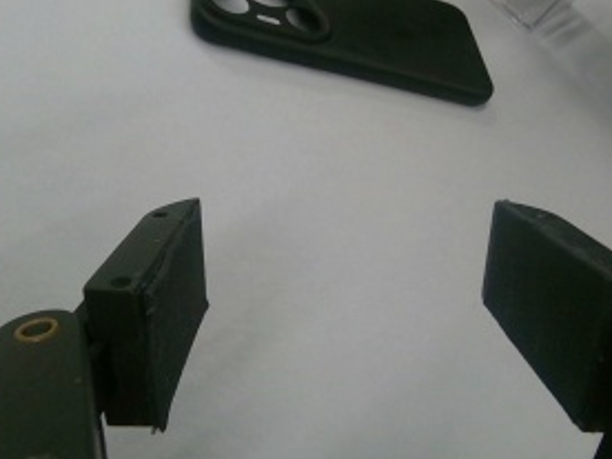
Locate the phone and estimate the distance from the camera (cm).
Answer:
(338, 27), 23.6 cm

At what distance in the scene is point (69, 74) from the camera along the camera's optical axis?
0.178 m

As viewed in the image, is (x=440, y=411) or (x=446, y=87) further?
(x=446, y=87)

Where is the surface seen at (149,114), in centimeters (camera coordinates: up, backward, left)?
(4.4, -18.3, 6.0)

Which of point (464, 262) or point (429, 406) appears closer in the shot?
point (429, 406)

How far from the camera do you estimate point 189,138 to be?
0.185 meters

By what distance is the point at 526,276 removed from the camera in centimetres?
9.5

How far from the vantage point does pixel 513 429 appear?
177mm

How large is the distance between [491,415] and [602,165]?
0.188m

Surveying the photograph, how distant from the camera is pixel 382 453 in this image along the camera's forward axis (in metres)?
0.154

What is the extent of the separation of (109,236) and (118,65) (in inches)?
3.00

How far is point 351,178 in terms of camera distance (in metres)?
0.206

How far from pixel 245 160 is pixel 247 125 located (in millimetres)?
18

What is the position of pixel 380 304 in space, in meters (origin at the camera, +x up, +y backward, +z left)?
(-0.028, -0.181, -0.028)

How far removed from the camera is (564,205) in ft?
0.834

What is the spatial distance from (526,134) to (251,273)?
0.190 meters

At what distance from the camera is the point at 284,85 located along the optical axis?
21.8 centimetres

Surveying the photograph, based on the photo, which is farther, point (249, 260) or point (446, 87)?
point (446, 87)
